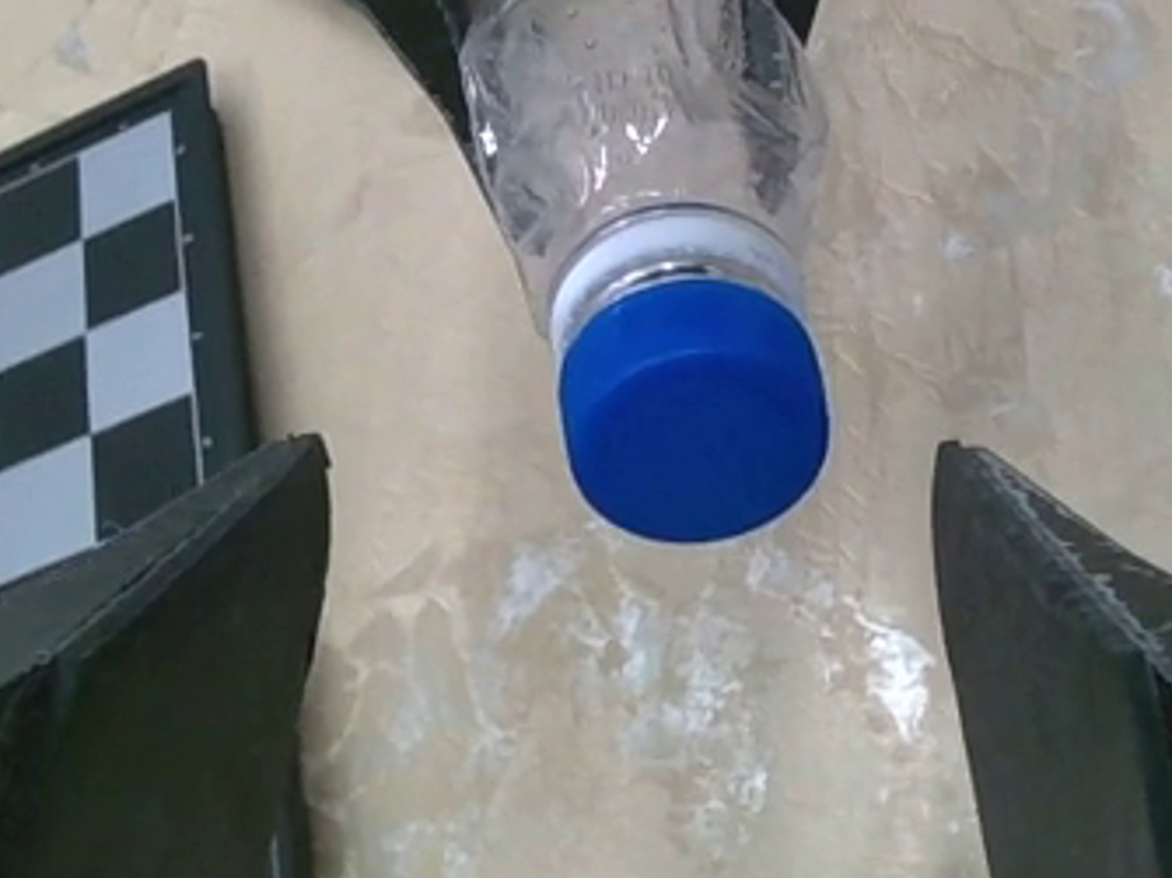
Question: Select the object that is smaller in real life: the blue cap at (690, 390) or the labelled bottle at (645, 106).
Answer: the blue cap

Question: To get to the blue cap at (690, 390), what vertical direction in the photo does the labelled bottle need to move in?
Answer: down

